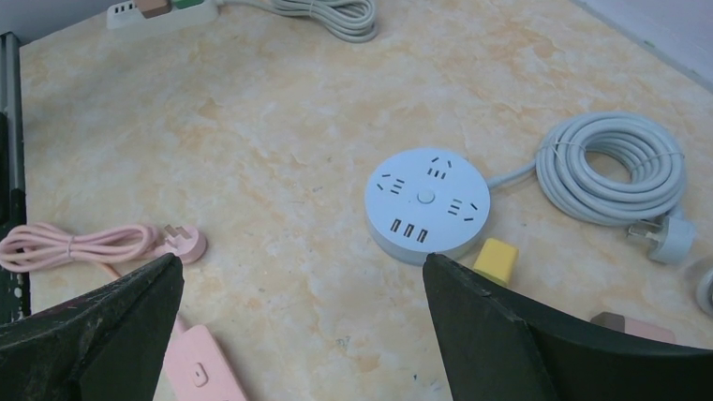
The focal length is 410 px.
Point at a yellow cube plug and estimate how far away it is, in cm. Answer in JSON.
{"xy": [495, 259], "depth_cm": 30.8}
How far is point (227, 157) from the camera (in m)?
0.457
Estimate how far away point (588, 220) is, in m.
0.341
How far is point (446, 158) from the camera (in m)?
0.374
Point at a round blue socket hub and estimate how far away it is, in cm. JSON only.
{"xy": [429, 204], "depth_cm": 35.3}
